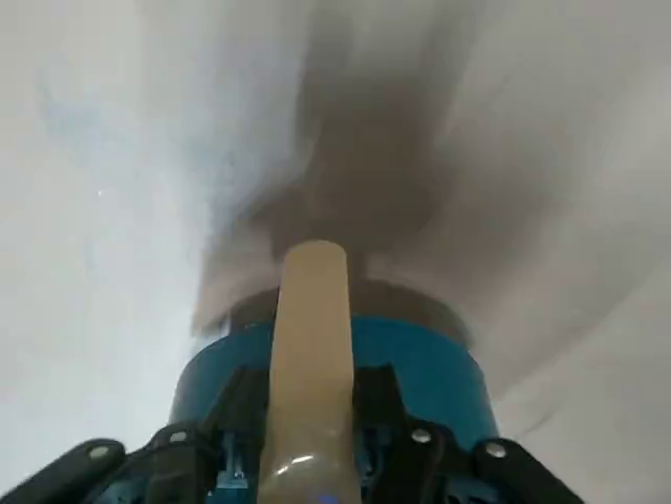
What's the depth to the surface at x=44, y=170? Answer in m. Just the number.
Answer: 0.200
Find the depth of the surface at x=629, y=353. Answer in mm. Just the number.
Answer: 326
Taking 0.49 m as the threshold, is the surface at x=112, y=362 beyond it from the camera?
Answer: No.
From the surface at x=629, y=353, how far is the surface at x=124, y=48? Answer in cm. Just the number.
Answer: 39.7
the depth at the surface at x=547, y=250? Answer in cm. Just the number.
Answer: 24.8
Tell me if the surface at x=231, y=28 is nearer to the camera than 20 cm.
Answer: Yes.
